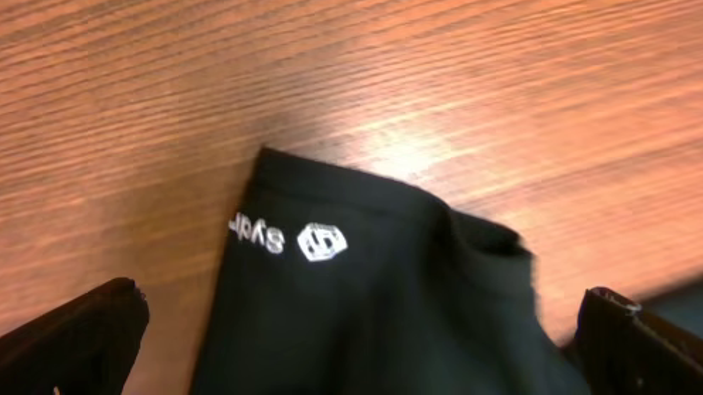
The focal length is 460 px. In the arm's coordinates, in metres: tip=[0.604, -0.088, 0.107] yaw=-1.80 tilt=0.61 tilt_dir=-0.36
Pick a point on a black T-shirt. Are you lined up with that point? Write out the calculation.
Black T-shirt: at (374, 303)
Going straight down, the gripper lands at: (337, 256)
Gap right in the image ≈ 0.016 m
Gap up in the image ≈ -0.020 m
Image right, in the arm's axes = (cos(yaw), sin(yaw)) = (cos(-1.80), sin(-1.80)) = (-0.227, -0.974)
Image up, in the arm's axes = (-sin(yaw), cos(yaw)) = (0.974, -0.227)
Move = gap right × image right + gap up × image up = 0.016 × (-0.227, -0.974) + (-0.020) × (0.974, -0.227) = (-0.023, -0.011) m
New position = tip + move = (0.604, -0.088) + (-0.023, -0.011) = (0.581, -0.099) m
Length of the move = √((-0.023)² + (-0.011)²) = 0.025 m
Lined up (within 0.02 m)? 0.025 ≥ 0.02, so no
